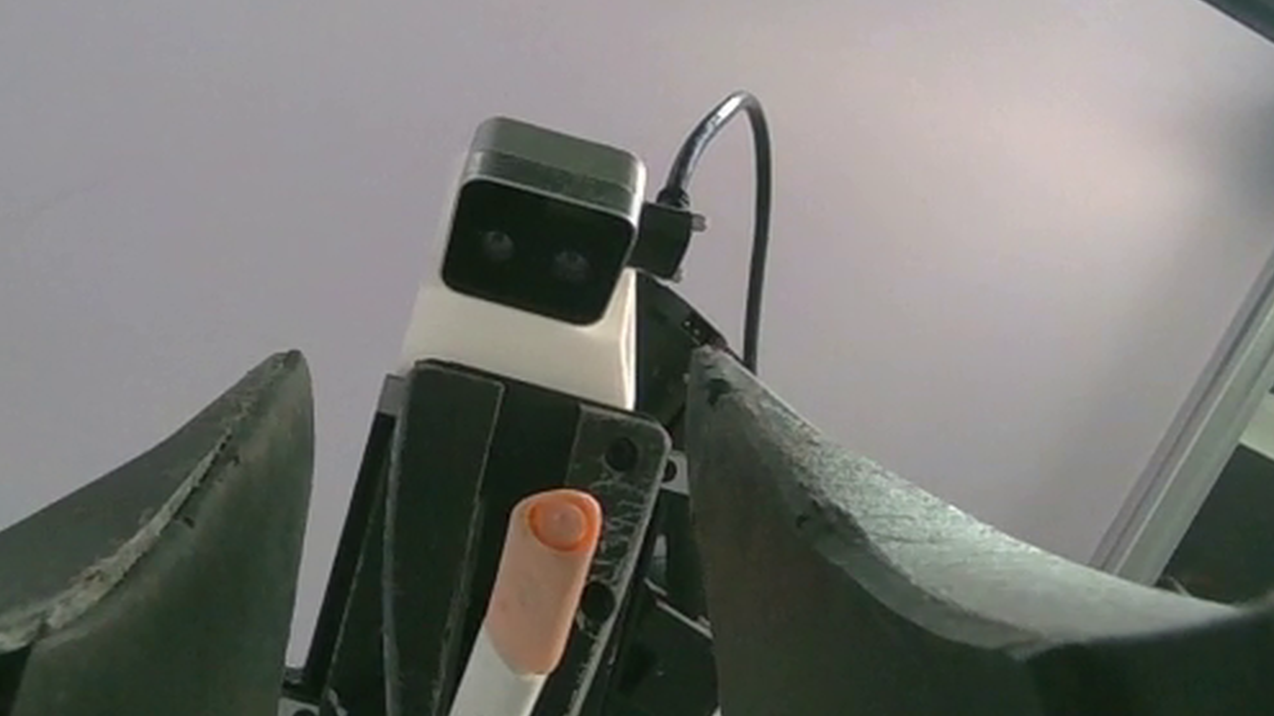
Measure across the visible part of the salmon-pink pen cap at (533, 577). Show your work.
Physical span ~ 1.1 cm
Opposite edges: (500, 568), (579, 590)
Span in the image = sqrt((579 - 500)**2 + (590 - 568)**2) = 82 px
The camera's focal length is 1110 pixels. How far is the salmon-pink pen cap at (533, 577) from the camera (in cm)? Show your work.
Distance from the camera = focal length * physical span / span in the image = 1110 * 1.1 / 82 = 14.9 cm
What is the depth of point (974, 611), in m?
0.064
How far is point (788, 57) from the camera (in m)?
0.796
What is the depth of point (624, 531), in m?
0.238
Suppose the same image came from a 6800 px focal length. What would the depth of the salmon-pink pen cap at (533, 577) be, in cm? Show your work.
Distance from the camera = focal length * physical span / span in the image = 6800 * 1.1 / 82 = 91.2 cm
